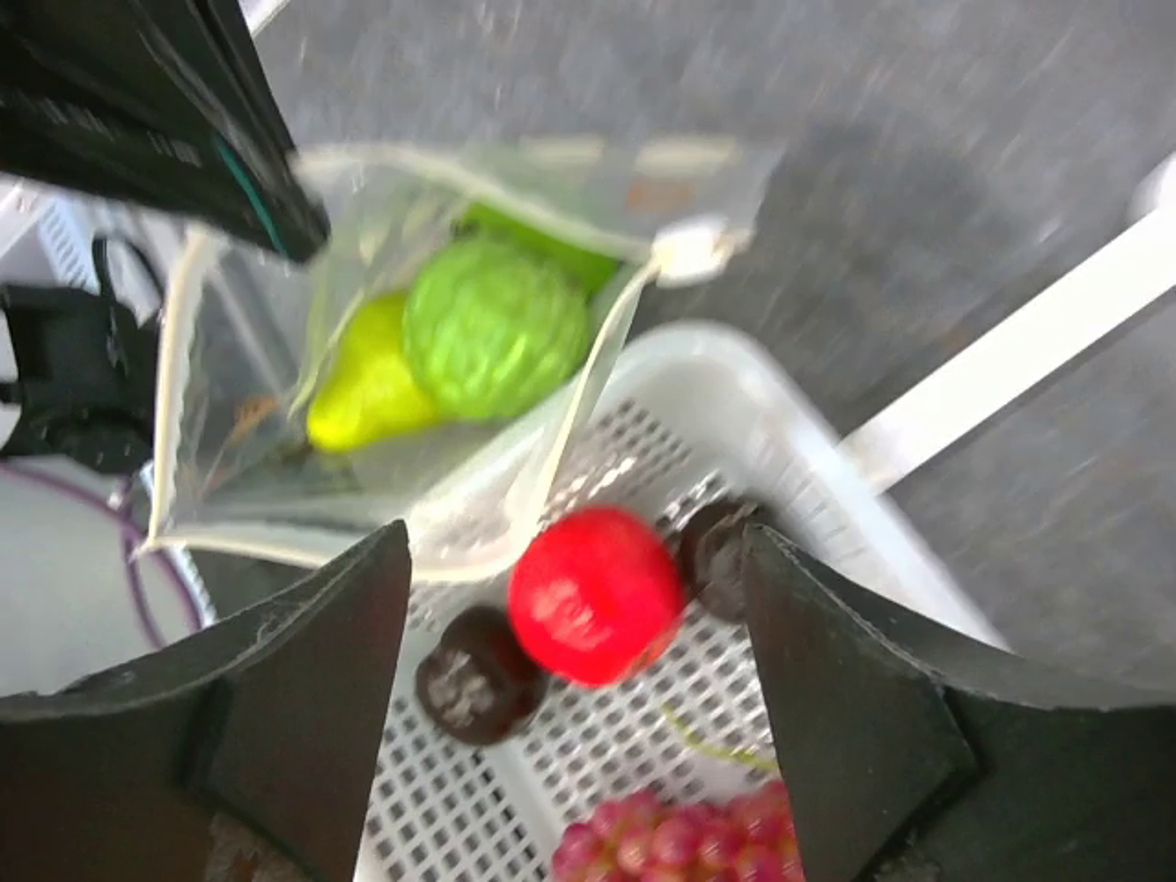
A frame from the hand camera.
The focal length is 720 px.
I want the one farther from the camera, the yellow fruit at (370, 403) or the green bumpy fruit at (497, 320). the yellow fruit
Does the width of the green bumpy fruit at (497, 320) exceed 4cm? yes
Please give distance of the red fruit at (594, 596) from the yellow fruit at (370, 403). A rough figure will do. 12cm
